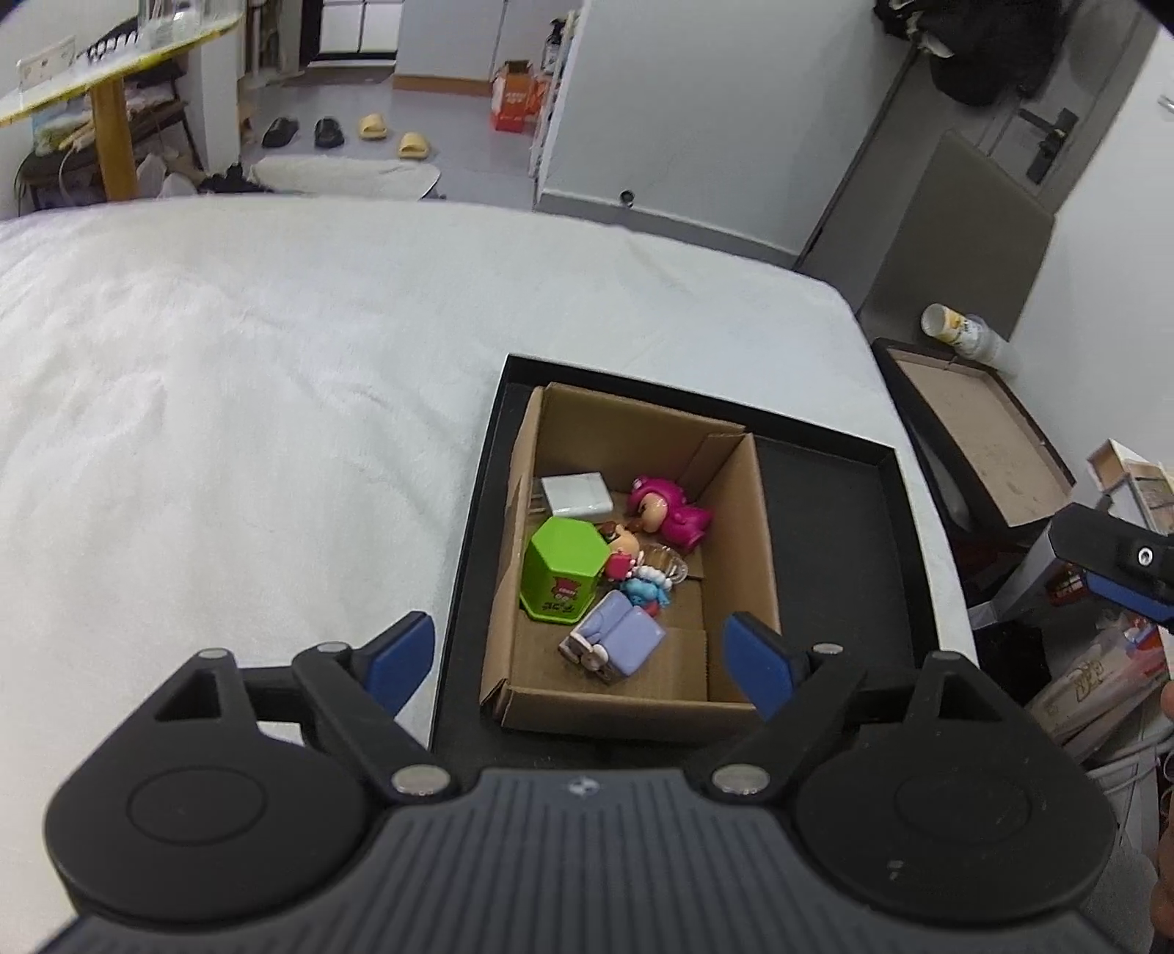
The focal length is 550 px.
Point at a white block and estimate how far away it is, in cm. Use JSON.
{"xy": [576, 493], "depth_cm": 39.5}
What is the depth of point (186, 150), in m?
1.10
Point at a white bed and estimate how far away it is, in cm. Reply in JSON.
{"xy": [256, 403], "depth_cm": 41.1}
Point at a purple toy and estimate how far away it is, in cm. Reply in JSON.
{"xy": [619, 639], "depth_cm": 31.2}
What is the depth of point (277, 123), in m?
1.50
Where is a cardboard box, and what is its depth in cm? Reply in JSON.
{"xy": [741, 529], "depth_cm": 35.6}
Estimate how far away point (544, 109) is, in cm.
153.9
